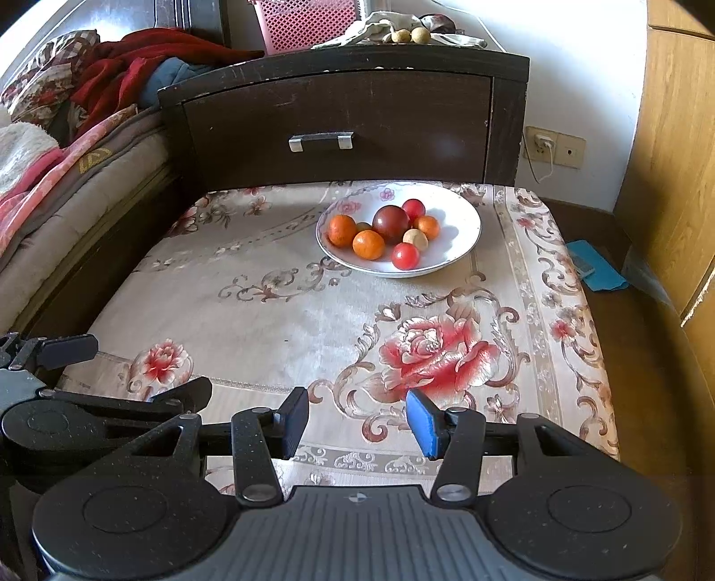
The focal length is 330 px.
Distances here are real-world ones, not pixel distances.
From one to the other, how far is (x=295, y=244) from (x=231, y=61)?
0.45m

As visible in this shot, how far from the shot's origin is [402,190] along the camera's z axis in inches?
16.40

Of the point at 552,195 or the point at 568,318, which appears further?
the point at 552,195

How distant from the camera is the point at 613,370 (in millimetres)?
547

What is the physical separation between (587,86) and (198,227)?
36.82 inches

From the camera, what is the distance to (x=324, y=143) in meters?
0.41

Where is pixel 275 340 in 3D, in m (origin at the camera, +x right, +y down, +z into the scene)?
(-0.081, 0.025, 0.310)

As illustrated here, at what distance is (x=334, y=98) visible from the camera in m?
0.38

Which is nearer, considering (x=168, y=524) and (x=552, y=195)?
(x=168, y=524)

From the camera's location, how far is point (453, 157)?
1.345ft

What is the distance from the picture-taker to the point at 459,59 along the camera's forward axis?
0.30 metres

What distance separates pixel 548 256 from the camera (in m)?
0.34

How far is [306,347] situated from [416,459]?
14.1 centimetres

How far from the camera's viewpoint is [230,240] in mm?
431

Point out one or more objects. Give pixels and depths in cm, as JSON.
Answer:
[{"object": "white bowl", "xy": [465, 223], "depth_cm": 35.9}]

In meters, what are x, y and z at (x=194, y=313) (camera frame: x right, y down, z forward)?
(-0.187, -0.001, 0.342)

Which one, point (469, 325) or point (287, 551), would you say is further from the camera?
point (469, 325)

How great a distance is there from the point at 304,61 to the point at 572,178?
76.5 cm
